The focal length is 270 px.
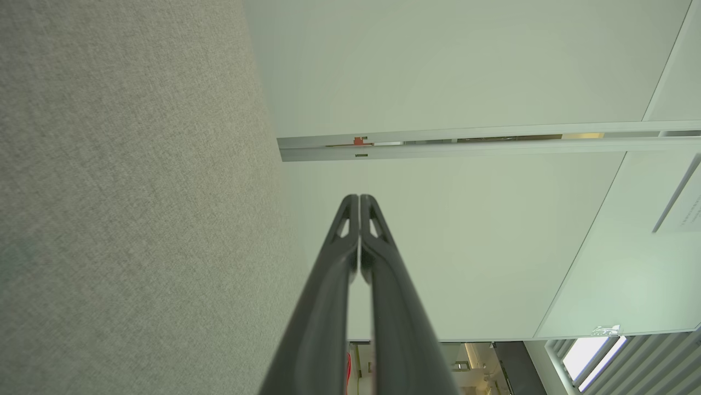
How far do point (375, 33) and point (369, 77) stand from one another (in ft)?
0.315

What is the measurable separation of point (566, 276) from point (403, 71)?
2.993ft

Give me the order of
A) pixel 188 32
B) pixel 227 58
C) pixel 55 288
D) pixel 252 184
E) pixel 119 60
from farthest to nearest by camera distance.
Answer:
pixel 252 184 > pixel 227 58 > pixel 188 32 > pixel 119 60 > pixel 55 288

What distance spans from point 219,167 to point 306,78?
48.0 centimetres

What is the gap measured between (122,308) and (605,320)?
1.516 m

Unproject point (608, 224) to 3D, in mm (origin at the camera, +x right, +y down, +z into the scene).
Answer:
(793, 115, 794)

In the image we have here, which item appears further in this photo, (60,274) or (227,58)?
(227,58)

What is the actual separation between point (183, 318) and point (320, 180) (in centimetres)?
63.0

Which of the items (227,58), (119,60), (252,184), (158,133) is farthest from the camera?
(252,184)

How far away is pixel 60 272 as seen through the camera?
4.71 inches

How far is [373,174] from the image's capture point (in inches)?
31.25

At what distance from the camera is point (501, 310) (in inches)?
41.81

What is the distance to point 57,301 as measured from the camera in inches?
4.64

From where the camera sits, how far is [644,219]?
78.0 cm

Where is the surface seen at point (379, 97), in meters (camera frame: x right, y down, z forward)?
(0.073, -0.227, 0.678)

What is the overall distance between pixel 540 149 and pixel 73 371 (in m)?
0.909

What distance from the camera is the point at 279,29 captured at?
0.607 metres

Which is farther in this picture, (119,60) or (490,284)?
(490,284)

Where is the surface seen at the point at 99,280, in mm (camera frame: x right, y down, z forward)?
(-136, 51, 138)

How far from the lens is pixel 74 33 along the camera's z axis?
126 mm

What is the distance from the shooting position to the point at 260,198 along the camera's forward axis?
1.113 ft

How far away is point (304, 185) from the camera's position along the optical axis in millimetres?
828
